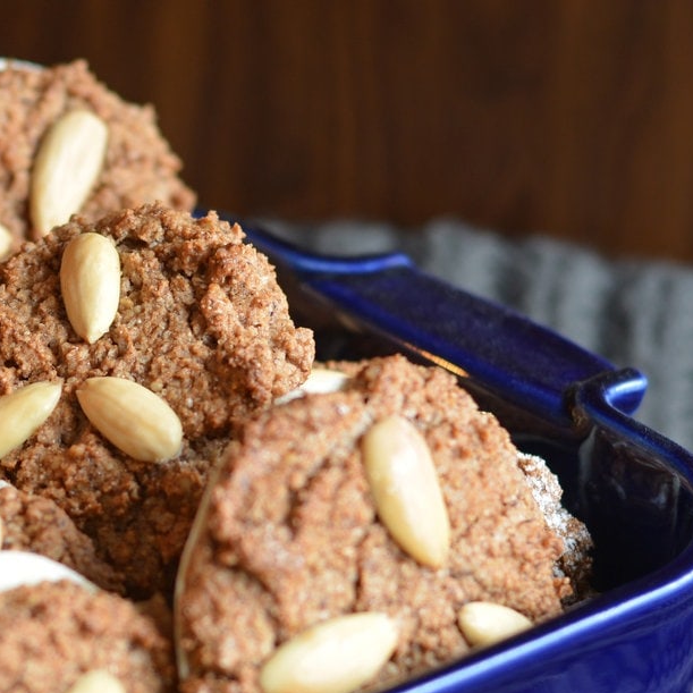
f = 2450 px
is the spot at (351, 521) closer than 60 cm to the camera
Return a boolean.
true
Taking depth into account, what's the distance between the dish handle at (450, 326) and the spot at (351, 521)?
10 cm
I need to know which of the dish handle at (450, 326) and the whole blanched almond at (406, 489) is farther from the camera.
the dish handle
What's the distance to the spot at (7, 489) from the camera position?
36 cm
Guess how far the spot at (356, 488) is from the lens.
33 cm
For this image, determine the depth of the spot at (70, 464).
37 cm
